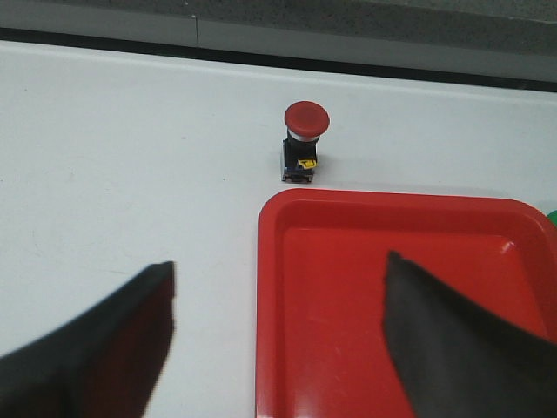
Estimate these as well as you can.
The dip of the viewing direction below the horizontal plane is 59 deg.
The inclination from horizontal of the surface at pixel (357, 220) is 70 deg.
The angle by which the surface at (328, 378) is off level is 1 deg.
